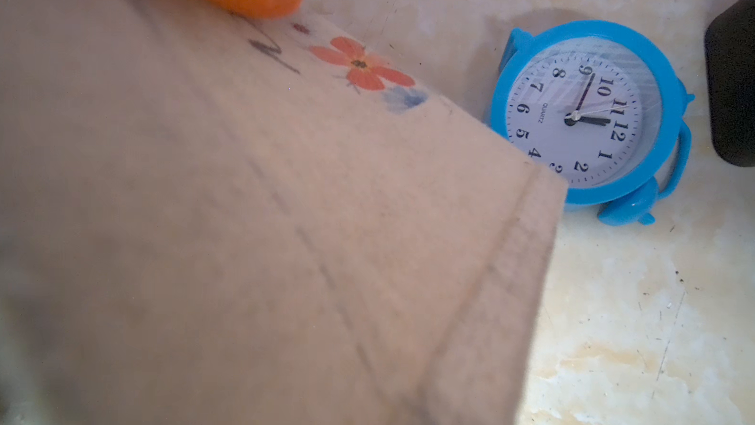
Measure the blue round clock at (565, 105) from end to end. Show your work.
Physical size ~ 13.5 cm
Edges: (499, 79), (688, 153)
Apparent size = sqrt((688 - 499)**2 + (153 - 79)**2) = 203 px
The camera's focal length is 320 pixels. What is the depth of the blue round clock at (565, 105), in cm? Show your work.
Distance from the camera = focal length * physical size / apparent size = 320 * 13.5 / 203 = 21.3 cm
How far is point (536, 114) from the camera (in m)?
0.20
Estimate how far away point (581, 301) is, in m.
0.22
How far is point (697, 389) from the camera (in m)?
0.20
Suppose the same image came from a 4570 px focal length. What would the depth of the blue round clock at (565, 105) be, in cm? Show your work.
Distance from the camera = focal length * physical size / apparent size = 4570 * 13.5 / 203 = 303.9 cm
